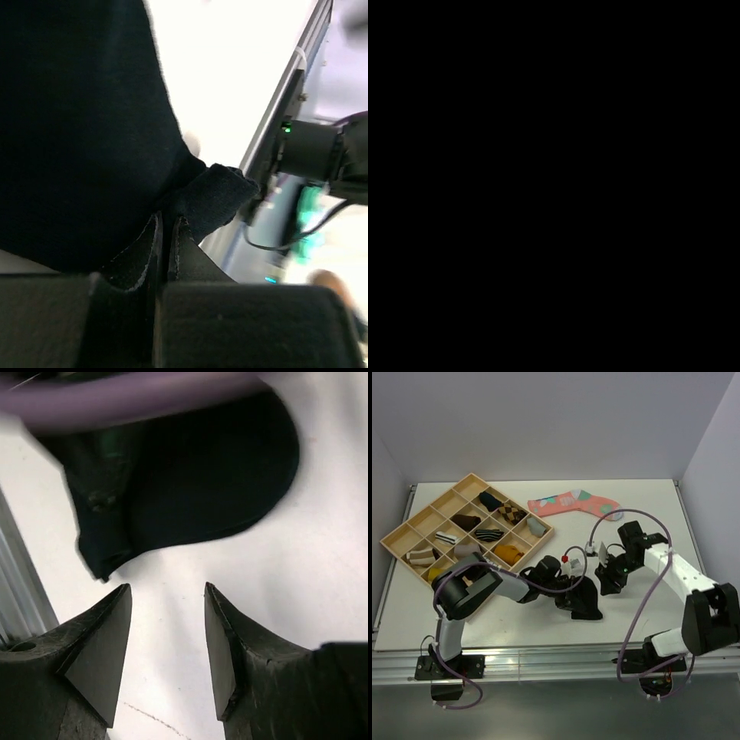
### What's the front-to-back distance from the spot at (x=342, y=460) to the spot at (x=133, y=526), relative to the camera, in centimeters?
4

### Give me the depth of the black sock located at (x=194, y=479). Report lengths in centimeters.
20

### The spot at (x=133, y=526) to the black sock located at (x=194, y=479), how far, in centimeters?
6

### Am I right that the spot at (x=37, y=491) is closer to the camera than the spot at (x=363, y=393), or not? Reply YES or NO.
NO

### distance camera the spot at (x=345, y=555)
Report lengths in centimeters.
20

